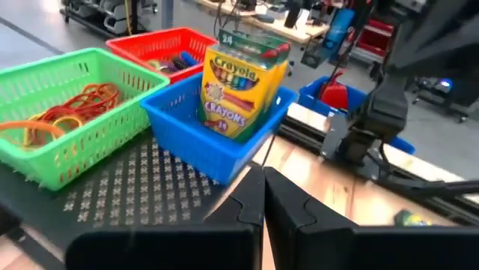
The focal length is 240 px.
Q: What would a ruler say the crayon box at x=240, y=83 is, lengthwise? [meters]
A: 0.11 m end to end.
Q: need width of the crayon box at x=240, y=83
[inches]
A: It measures about 3 in.
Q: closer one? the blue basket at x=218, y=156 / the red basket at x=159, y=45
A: The blue basket, I think.
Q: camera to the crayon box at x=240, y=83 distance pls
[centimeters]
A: Estimated at 25 cm.
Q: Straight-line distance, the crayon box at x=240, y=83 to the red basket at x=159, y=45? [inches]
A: 8 in
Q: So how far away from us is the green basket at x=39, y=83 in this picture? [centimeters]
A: About 25 cm.
